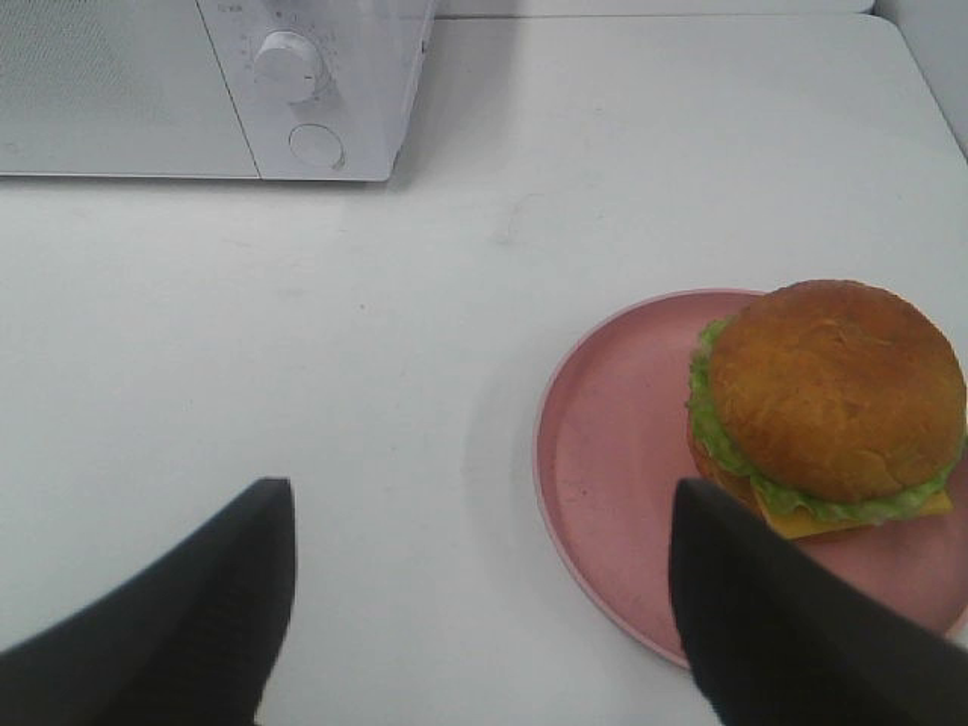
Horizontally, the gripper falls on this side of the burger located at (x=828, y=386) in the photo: left
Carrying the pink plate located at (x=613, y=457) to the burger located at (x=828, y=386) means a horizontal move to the right in the frame.
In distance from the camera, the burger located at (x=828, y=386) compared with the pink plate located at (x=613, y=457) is closer.
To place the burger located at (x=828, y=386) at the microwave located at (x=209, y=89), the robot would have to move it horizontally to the left in the image.
